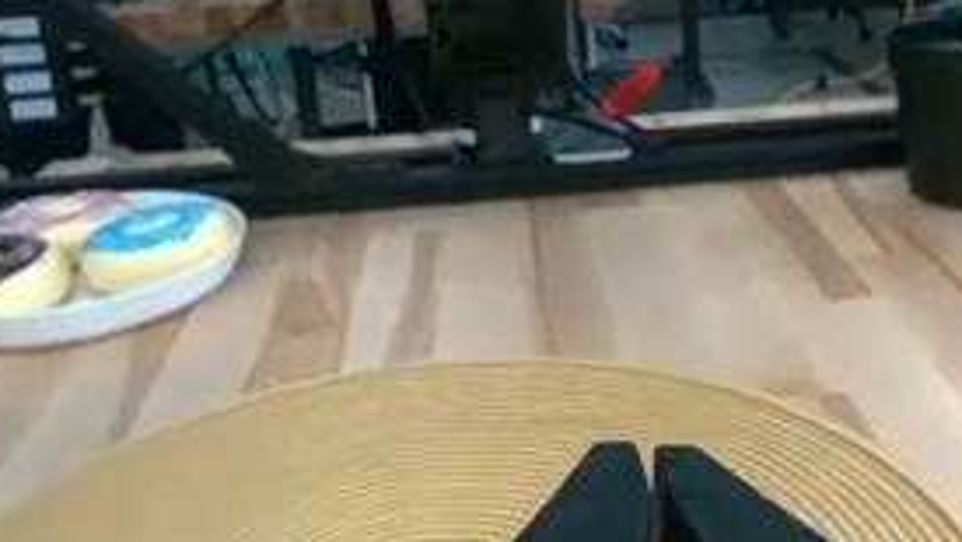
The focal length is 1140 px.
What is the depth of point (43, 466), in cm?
46.3
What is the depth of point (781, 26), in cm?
503.9
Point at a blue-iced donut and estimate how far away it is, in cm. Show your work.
Pixel: (169, 236)
Endpoints: (80, 266), (230, 217)
Apparent size = √((230 - 80)² + (266 - 217)²) = 158 px
True size ≈ 8.3 cm
Depth = focal length · true size / apparent size = 1140 · 8.3 / 158 = 59.9 cm
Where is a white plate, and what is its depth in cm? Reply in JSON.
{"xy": [92, 316], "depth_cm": 57.0}
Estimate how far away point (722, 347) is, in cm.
52.6
